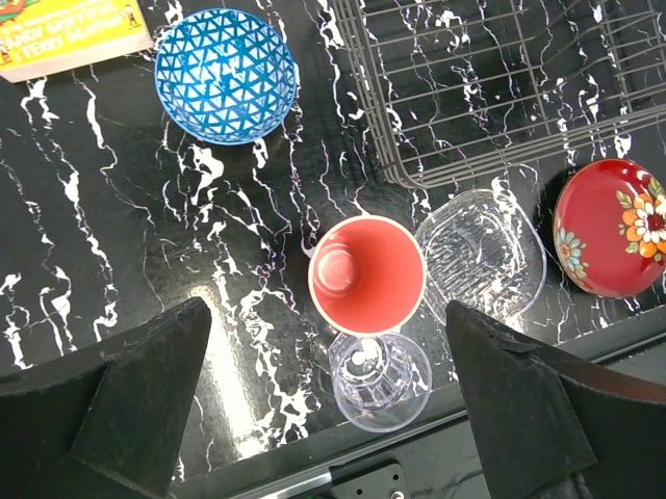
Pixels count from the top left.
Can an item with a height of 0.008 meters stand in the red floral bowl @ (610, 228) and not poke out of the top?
yep
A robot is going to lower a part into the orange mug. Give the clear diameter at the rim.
0.080 meters
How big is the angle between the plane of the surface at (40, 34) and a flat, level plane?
1 deg
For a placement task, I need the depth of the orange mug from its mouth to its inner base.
0.126 meters
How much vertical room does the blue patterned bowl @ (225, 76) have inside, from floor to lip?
0.048 meters
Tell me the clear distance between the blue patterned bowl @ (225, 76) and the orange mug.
0.103 meters
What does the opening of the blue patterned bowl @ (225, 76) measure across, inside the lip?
0.110 meters
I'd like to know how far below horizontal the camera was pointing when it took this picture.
80 deg
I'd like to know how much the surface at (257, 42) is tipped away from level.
71 deg
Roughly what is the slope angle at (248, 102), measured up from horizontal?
13 deg
